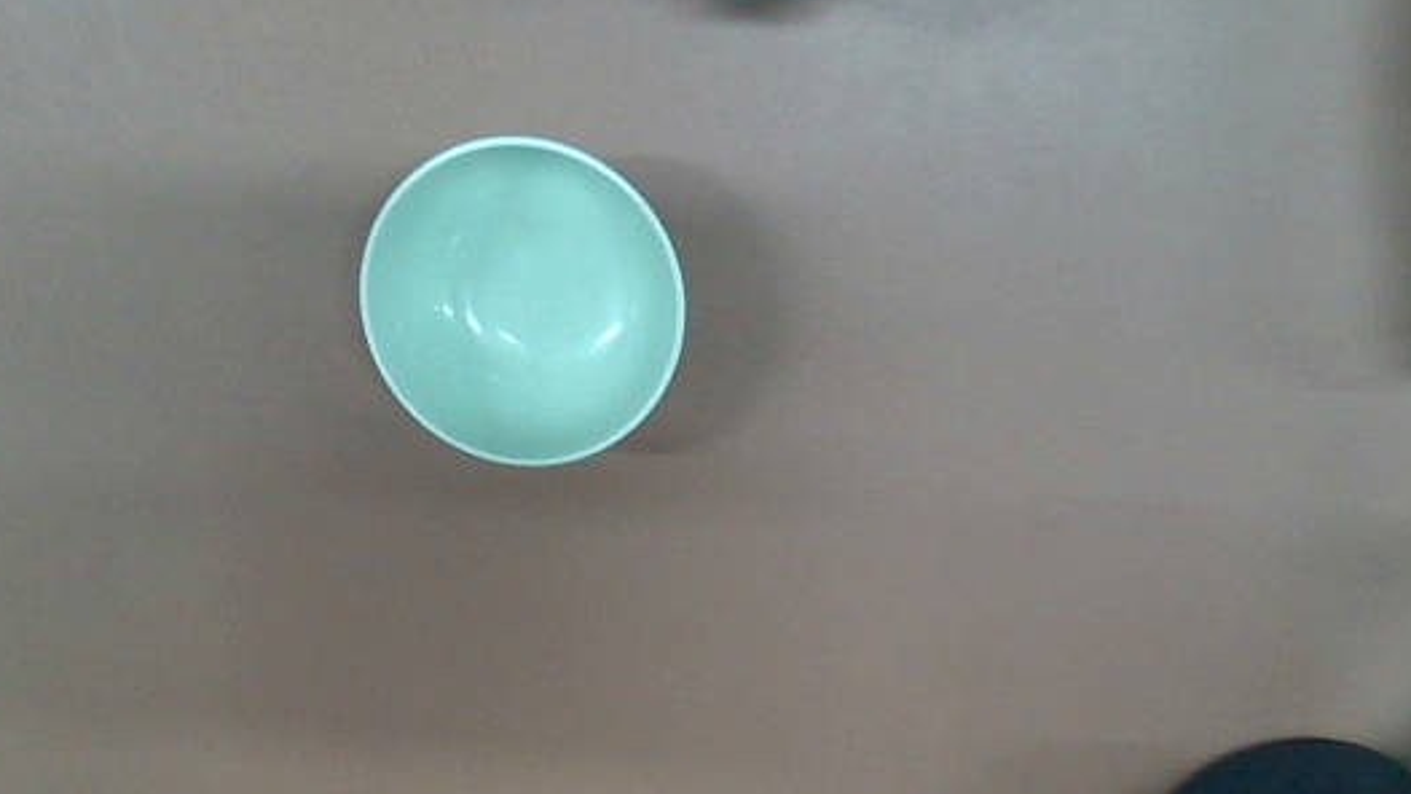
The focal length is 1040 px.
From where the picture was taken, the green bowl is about 18.2 inches away.
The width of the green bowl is 5.3 inches.
